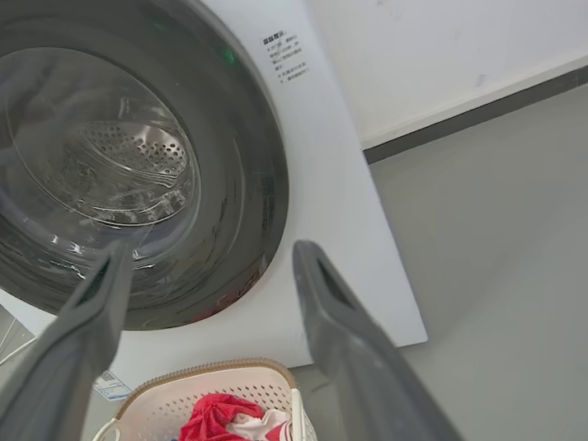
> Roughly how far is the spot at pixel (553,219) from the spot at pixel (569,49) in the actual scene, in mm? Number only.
458
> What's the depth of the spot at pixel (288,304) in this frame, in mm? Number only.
594
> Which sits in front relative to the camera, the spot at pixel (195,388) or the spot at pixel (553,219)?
spot at pixel (195,388)
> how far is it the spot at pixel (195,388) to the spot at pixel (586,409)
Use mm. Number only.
502
